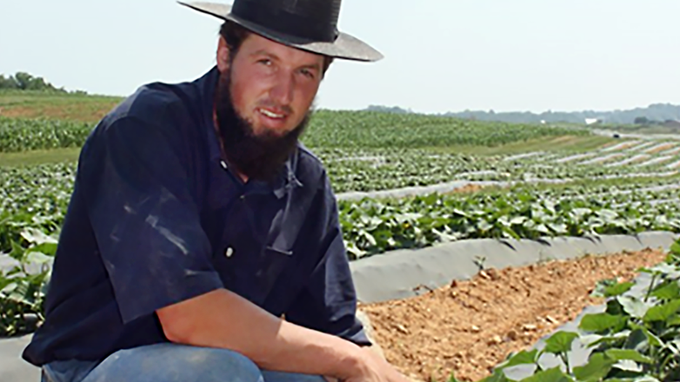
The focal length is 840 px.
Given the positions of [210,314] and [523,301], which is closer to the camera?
[210,314]

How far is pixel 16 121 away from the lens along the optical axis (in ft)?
128

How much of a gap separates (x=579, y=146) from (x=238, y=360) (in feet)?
157

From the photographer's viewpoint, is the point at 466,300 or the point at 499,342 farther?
the point at 466,300

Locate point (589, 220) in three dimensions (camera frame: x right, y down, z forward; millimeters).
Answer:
(3102, 373, 10468)

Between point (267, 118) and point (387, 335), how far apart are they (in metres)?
3.16

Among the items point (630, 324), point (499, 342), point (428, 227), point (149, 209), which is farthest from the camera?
point (428, 227)

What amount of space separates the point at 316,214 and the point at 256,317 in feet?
1.99

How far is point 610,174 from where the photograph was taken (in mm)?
29519

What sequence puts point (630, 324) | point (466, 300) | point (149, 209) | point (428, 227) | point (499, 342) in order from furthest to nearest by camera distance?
point (428, 227)
point (466, 300)
point (499, 342)
point (630, 324)
point (149, 209)

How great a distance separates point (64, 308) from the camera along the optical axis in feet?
8.15

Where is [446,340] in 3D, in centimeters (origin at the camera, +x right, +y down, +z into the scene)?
(70, 98, 551)

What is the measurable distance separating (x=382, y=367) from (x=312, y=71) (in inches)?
38.0

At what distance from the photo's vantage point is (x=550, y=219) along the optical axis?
375 inches

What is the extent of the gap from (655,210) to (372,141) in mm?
29517

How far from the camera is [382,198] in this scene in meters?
17.1

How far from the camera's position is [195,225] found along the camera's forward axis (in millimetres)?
2294

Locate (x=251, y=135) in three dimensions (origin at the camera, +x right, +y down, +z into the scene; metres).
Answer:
(-0.27, -0.17, 2.54)

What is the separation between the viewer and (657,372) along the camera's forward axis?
3683 millimetres

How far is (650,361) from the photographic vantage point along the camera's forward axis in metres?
3.11

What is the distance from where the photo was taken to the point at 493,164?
97.3 feet

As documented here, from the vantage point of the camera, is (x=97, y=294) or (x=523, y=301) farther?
(x=523, y=301)

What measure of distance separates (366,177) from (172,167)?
1884 cm
